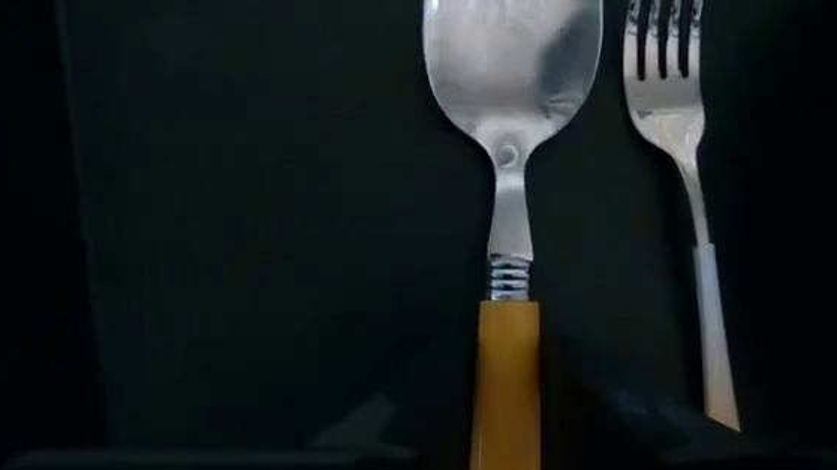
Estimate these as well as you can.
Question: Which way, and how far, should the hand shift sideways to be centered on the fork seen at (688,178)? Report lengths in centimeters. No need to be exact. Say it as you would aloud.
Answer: four centimetres to the right

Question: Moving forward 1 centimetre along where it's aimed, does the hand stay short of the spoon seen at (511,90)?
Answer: yes

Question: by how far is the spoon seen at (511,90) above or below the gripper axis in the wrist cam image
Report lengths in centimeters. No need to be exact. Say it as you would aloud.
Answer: six centimetres up

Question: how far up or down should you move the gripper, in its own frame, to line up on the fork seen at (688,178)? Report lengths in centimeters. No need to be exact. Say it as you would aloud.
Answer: four centimetres up

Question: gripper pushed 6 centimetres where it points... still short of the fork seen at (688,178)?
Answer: no

